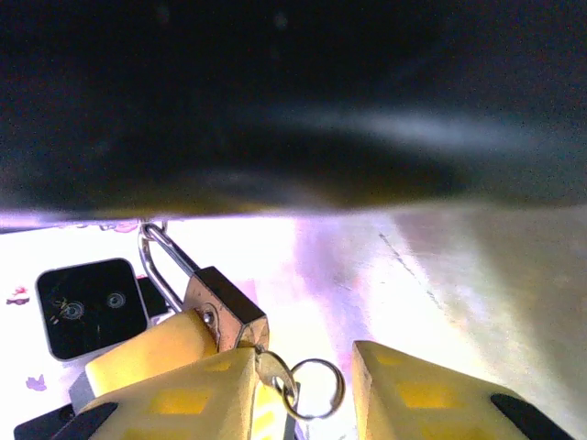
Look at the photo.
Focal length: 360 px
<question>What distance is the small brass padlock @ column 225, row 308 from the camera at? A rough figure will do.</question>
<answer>The small brass padlock @ column 225, row 308 sits about 9cm away.</answer>
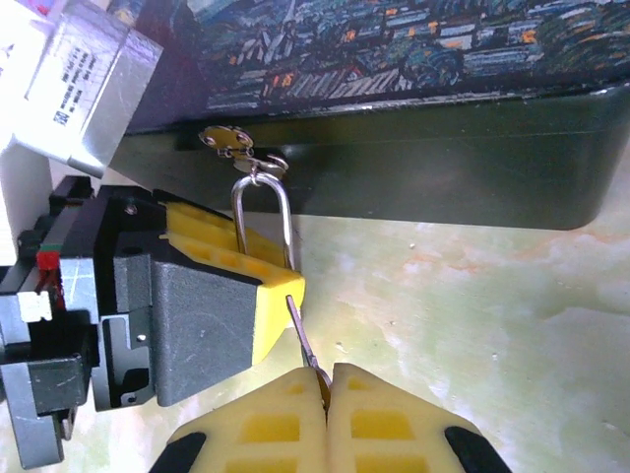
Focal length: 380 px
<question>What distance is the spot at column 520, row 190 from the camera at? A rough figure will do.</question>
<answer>The spot at column 520, row 190 sits about 13cm away.</answer>
